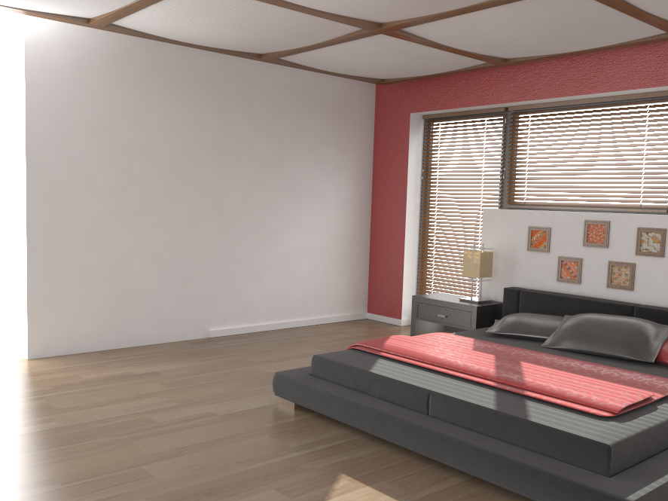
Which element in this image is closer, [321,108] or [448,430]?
[448,430]

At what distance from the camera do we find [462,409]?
3096 millimetres

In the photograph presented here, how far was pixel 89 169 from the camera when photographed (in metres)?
5.05

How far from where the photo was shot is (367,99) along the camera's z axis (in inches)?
269

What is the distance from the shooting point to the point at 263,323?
6.19 metres

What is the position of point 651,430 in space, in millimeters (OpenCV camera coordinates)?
(1340, 759, 2792)

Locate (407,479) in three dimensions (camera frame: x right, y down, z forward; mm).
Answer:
(324, 1014, 2936)

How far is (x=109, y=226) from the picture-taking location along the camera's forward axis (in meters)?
5.18

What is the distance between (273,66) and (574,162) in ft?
9.00

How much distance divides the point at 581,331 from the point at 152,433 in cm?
268

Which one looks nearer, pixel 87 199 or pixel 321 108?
pixel 87 199

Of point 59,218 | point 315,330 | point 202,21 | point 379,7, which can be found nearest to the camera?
point 379,7

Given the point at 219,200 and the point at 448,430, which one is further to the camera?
the point at 219,200

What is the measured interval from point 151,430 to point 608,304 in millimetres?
3227

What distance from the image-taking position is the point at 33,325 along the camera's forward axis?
16.0ft

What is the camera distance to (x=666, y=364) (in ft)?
12.8

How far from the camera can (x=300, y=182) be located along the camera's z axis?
6.35 metres

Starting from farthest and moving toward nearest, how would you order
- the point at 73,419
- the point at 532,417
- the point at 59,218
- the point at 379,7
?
the point at 59,218, the point at 379,7, the point at 73,419, the point at 532,417

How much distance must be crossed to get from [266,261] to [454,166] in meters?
2.00

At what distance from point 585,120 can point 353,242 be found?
100 inches

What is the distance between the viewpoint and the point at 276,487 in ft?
9.24

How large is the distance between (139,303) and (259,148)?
5.70 ft

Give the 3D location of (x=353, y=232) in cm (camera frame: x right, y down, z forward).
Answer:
(20, -18, 685)
